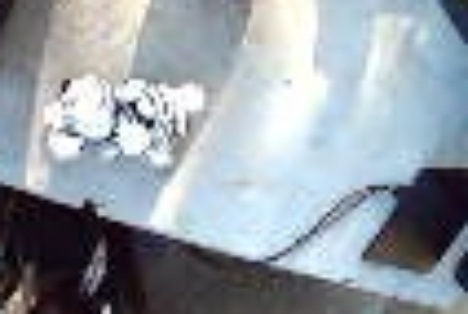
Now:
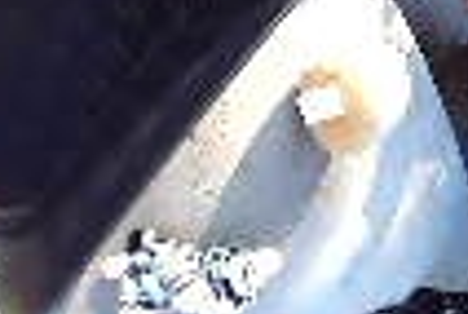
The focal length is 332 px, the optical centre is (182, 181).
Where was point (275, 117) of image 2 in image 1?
out of view
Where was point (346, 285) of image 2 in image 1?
[318, 146]
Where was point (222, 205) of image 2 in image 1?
[141, 52]
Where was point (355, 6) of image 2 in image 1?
out of view
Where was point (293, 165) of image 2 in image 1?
[208, 11]
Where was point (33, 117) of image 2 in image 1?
out of view
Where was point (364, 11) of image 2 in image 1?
out of view
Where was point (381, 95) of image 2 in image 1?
out of view
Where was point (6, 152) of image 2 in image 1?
out of view
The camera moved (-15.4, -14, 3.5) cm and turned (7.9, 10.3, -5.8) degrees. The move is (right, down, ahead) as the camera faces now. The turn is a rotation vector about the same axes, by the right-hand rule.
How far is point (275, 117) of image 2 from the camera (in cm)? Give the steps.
In image 1: out of view, so can't triangulate
Depth ≈ 35.2 cm
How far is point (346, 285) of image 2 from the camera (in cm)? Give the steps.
In image 1: (318, 146)
Lens distortion: too large to triangulate
Depth ≈ 52.4 cm
